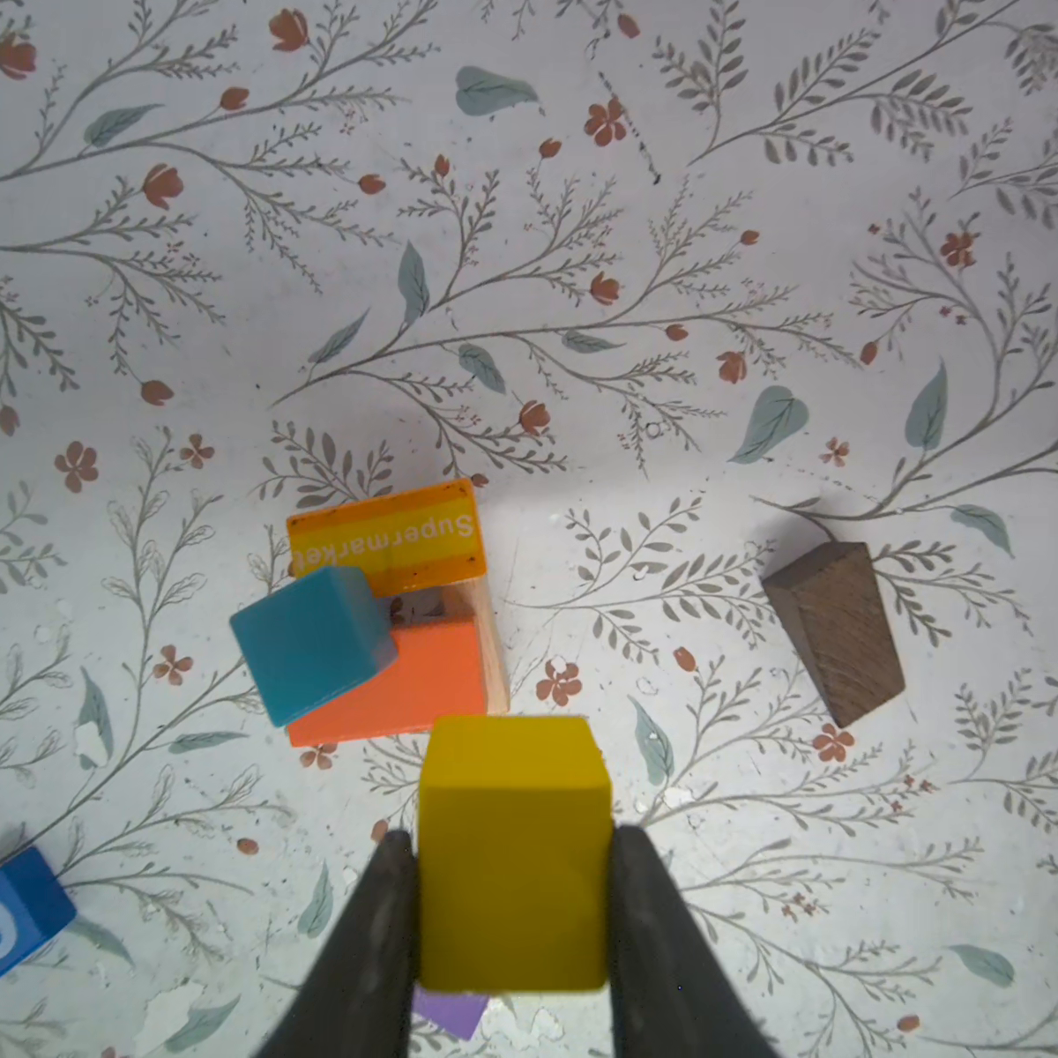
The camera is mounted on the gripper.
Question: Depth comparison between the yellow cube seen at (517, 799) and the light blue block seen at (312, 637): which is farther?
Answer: Of the yellow cube seen at (517, 799) and the light blue block seen at (312, 637), the more distant from the viewpoint is the light blue block.

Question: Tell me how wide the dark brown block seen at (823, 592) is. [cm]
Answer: The width across the dark brown block seen at (823, 592) works out to 3.3cm.

